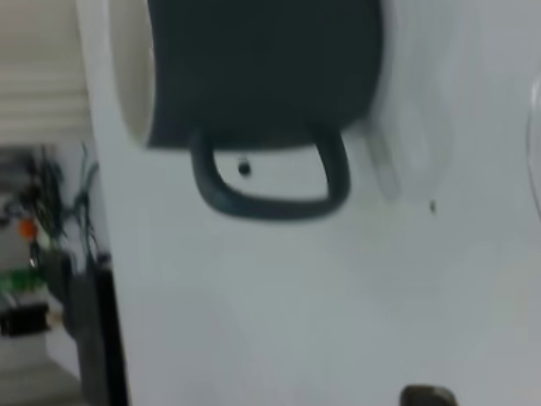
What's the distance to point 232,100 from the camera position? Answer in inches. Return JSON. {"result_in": 11.7}
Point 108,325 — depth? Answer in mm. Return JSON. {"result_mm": 1354}
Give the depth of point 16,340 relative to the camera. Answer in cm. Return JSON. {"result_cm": 290.6}
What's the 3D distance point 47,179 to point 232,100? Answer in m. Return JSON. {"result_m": 1.650}
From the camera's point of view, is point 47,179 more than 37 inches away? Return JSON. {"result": true}
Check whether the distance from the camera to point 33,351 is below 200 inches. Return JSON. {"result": true}
